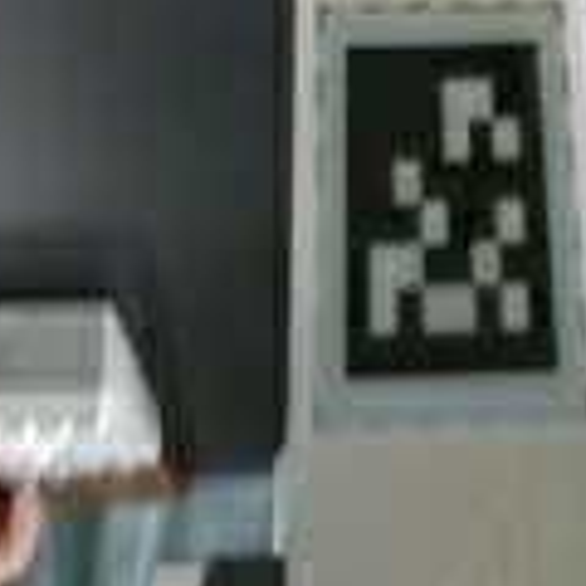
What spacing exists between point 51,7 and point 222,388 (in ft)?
0.790

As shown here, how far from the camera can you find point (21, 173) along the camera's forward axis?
381 mm

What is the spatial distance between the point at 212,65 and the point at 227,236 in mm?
90

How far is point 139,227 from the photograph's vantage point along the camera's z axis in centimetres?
40.5

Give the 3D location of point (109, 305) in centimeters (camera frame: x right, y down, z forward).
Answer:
(-10.2, 0.3, 45.6)

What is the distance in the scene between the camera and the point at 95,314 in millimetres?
452

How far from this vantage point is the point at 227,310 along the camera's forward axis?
0.457m

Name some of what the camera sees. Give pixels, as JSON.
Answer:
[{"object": "black-and-white tag", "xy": [446, 212]}]

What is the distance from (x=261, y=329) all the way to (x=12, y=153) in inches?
6.03

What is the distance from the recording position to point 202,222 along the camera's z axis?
0.398 meters

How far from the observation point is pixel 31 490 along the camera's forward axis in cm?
55.9

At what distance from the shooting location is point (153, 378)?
1.699ft

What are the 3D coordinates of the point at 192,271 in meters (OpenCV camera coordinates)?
(-0.053, -0.007, 0.428)

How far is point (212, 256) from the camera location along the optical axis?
0.418 metres
